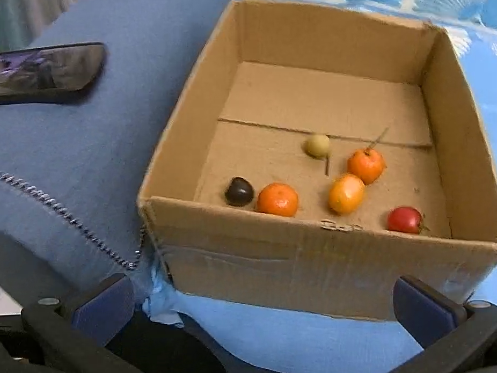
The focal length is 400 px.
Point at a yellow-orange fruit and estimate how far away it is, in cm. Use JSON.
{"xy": [346, 194], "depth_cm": 37.7}
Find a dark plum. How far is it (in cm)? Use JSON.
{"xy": [239, 192], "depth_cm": 37.8}
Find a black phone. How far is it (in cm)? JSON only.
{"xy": [31, 73], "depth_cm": 30.9}
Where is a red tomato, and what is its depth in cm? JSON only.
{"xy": [405, 219], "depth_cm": 35.7}
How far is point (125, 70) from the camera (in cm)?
35.9
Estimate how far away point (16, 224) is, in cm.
23.8
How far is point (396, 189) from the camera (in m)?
0.414
